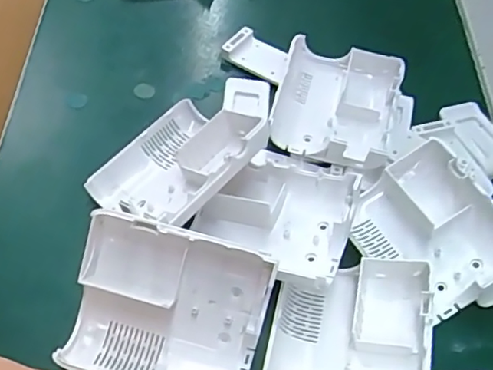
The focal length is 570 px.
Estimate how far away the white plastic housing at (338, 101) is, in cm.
33.7
